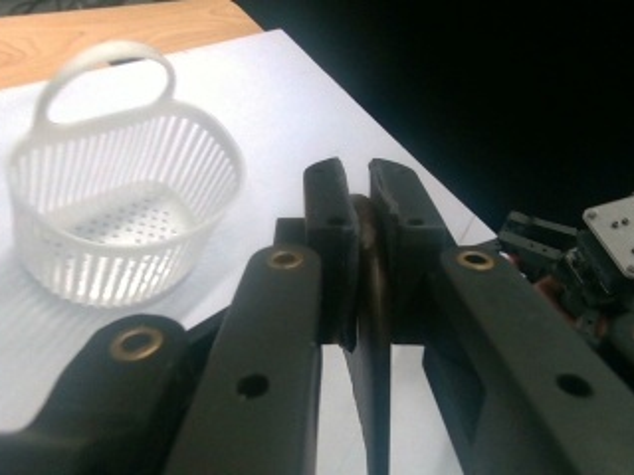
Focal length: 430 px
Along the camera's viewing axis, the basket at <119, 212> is 33.2 cm out.
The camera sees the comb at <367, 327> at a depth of 9.1 cm.
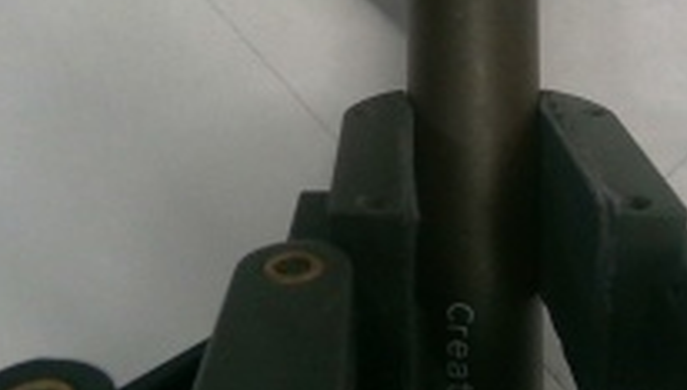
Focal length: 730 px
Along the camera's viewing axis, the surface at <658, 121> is 11.8 cm out.
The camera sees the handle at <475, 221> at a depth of 8.4 cm.
